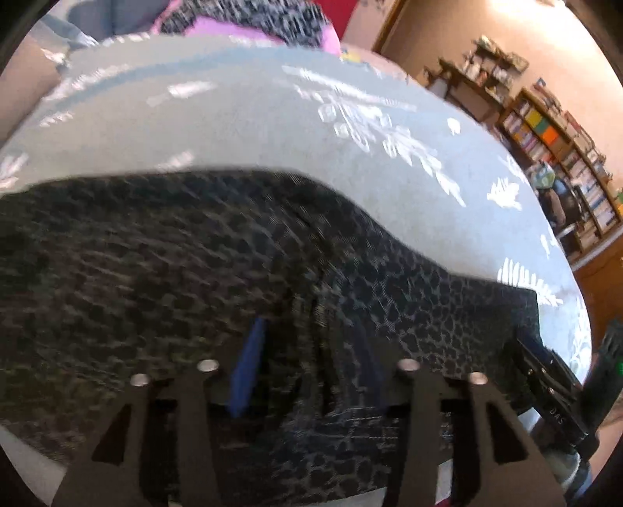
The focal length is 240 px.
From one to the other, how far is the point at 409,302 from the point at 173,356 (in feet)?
0.539

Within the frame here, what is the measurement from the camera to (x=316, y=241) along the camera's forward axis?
0.553 ft

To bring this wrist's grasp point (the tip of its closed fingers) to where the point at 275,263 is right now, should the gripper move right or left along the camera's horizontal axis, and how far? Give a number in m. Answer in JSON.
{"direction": "left", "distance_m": 0.021}

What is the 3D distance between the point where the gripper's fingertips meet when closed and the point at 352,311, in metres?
0.035

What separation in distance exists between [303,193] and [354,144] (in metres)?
0.168

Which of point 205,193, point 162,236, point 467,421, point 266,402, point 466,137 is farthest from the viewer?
point 466,137

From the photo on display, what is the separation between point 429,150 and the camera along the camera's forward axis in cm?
37.1

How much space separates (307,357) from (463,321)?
0.152 meters

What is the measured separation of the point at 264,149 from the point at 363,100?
0.973ft

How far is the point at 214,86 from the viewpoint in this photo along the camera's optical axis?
0.267m

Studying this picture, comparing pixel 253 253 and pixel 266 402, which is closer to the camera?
pixel 266 402

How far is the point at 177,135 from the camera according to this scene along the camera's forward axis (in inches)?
7.82

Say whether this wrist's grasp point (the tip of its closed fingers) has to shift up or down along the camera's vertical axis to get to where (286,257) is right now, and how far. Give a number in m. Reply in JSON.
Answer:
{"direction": "up", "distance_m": 0.035}

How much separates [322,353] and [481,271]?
24.6 centimetres

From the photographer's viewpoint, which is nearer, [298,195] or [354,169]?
[298,195]

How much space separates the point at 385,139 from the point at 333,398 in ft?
1.164

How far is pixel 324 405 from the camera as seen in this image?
111 millimetres

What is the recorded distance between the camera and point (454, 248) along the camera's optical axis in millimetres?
249

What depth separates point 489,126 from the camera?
1.735 metres

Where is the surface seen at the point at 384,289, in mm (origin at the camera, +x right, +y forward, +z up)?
(56, 169, -23)

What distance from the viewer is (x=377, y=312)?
15.9 cm

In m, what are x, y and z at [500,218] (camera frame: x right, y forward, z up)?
(0.372, 0.352, 0.076)

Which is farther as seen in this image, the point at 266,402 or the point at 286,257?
the point at 286,257

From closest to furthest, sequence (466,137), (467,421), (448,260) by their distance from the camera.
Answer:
(467,421) < (448,260) < (466,137)

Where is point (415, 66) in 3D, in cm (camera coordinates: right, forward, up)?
(190.1, 294.4, 341.0)

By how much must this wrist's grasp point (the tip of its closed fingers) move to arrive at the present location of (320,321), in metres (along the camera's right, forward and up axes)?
(0.007, 0.009, -0.003)

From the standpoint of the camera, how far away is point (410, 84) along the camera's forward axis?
19.77 inches
